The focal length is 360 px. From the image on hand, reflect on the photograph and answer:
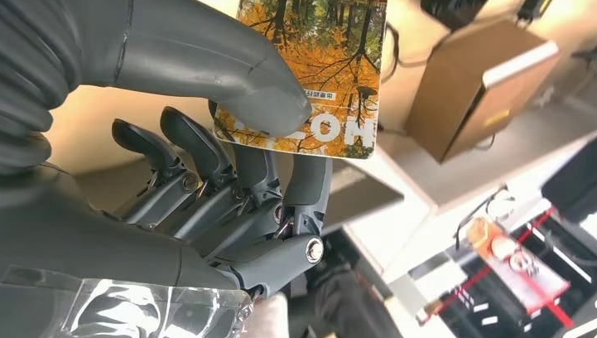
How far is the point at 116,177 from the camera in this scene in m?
0.449

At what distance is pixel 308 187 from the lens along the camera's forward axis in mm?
137

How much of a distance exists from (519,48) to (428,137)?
231 mm

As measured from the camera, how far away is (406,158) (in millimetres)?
818

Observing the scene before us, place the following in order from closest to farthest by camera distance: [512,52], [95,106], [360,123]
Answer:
[360,123]
[95,106]
[512,52]

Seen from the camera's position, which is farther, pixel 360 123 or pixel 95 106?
pixel 95 106

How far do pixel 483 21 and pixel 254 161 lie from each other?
726 millimetres

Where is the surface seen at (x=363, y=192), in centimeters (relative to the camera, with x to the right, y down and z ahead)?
(7.4, 2.7, 40.8)

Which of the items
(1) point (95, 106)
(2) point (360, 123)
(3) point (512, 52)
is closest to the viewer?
(2) point (360, 123)

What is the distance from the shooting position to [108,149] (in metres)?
0.439

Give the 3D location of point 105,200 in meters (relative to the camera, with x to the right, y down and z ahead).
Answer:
(-0.227, 0.037, 0.413)

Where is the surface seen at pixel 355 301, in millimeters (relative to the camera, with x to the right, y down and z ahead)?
(353, 820, 2200)

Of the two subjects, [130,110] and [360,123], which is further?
[130,110]

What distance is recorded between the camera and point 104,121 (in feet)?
1.339

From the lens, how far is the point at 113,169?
0.461 m

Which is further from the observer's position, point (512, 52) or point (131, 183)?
point (512, 52)

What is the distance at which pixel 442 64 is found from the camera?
0.660 metres

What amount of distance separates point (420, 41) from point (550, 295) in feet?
1.650

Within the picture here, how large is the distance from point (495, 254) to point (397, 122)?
32.4cm

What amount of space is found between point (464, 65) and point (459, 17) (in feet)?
0.412

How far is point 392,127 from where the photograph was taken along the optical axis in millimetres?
784

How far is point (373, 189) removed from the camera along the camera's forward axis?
1.358 ft
